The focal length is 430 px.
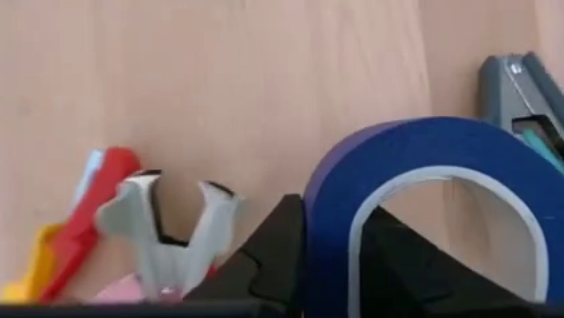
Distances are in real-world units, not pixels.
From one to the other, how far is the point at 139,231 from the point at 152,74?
0.217 feet

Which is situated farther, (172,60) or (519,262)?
(172,60)

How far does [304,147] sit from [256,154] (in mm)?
20

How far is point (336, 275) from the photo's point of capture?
0.09m

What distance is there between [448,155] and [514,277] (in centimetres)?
3.5

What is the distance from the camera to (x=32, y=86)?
0.19 metres

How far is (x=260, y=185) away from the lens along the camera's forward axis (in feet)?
0.60

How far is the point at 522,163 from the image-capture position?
3.71 inches

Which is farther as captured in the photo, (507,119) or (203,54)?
(203,54)

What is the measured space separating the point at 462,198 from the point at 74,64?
0.572 ft

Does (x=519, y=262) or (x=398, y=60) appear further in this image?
(x=398, y=60)

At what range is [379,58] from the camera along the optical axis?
179mm

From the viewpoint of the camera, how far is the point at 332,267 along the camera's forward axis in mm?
91

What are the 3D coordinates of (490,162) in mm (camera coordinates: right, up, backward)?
(46, -1, -94)

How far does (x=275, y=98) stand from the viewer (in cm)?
18.2

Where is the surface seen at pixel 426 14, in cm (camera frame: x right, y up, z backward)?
(6.0, 6.1, -17.8)

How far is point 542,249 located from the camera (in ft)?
0.31

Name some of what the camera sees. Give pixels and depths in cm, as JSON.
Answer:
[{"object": "blue tape roll", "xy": [451, 237], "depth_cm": 18.0}]
